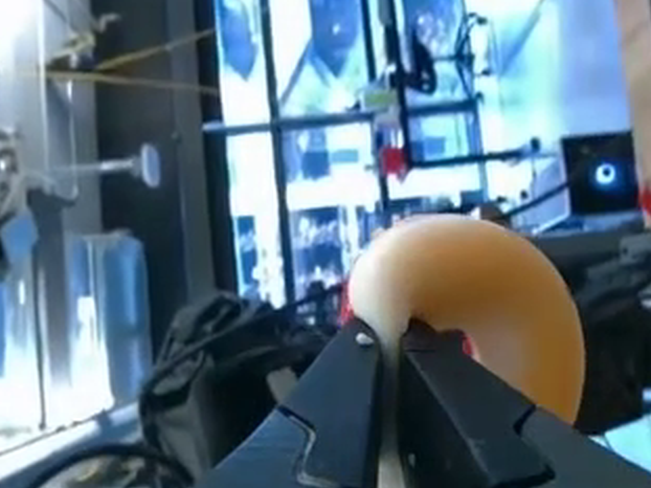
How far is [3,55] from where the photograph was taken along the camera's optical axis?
3.626 metres

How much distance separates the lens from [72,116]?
4269 mm

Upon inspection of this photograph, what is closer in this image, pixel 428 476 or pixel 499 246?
pixel 428 476

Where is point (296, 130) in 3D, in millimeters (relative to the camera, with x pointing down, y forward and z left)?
(-718, 4343, 184)

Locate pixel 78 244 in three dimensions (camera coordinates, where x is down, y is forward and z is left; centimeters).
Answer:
(-0.1, 379.0, 136.6)

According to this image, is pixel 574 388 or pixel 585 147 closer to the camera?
pixel 574 388

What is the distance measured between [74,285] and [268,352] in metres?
3.703

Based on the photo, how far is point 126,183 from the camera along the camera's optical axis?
439.0cm

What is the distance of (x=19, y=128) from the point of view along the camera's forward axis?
3.681 m

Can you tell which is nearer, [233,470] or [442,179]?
[233,470]

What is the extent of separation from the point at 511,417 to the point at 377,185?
13.691 feet

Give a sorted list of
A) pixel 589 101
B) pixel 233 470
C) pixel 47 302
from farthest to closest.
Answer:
pixel 47 302
pixel 589 101
pixel 233 470

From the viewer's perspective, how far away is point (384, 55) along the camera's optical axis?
4.314m

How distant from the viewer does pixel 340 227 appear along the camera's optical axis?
4.228 m

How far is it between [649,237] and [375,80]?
383.2 cm

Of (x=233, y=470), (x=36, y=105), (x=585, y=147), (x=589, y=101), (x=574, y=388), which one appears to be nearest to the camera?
(x=233, y=470)

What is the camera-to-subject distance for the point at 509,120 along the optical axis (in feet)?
13.684

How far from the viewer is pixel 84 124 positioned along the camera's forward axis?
438.9 cm

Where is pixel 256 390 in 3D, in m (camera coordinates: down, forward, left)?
(0.051, 0.237, 0.024)

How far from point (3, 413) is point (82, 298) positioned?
72.9 cm

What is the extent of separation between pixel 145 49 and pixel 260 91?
2.752ft

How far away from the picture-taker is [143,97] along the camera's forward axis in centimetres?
447.2

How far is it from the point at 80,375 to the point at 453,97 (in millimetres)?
2680
